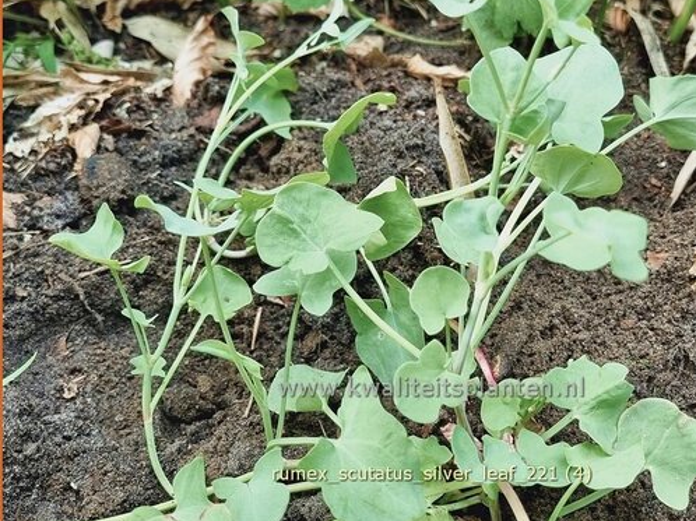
the plant stem seen at (109, 520) → the leaf stem seen at (234, 349) length: 0.076 metres
depth of the plant stem seen at (109, 520): 0.514 metres
the leaf stem seen at (234, 349) longest visible dimension: 0.079 metres
